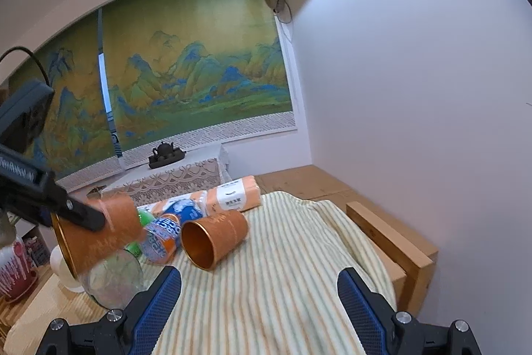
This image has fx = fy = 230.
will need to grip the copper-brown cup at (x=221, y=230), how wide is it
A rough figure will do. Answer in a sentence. It's about 0.06 m across.
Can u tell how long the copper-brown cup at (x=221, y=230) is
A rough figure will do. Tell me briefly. Around 0.10 m, longest side.
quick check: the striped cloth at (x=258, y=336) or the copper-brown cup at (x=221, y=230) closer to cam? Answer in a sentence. The striped cloth is closest.
